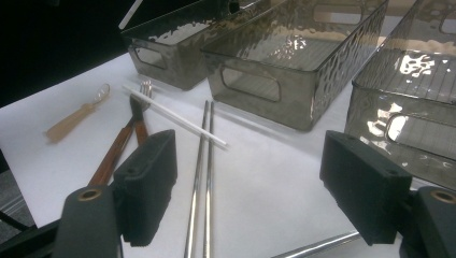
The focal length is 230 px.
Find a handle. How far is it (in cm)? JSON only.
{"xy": [63, 126], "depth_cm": 33.2}
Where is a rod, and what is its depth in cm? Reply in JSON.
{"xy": [195, 196], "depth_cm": 22.1}
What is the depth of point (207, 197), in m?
0.219
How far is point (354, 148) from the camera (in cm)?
8.2
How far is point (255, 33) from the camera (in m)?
0.370
